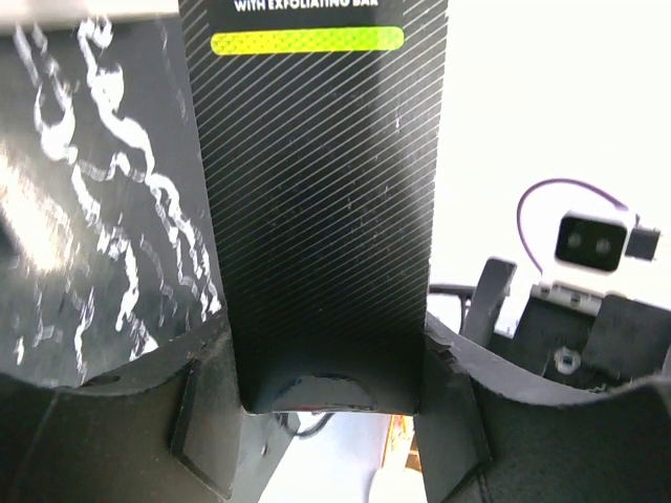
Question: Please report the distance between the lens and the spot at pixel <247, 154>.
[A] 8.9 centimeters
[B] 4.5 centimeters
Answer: [A] 8.9 centimeters

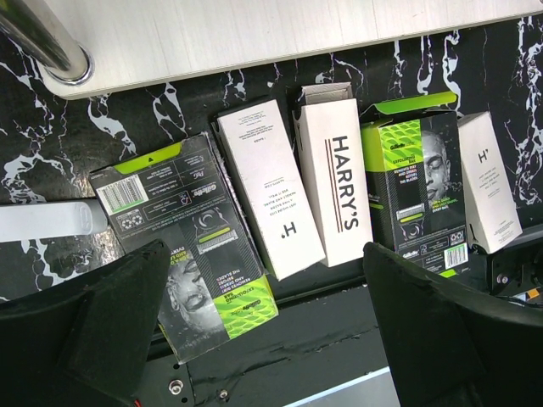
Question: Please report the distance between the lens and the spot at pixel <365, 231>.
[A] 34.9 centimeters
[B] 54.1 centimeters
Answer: [A] 34.9 centimeters

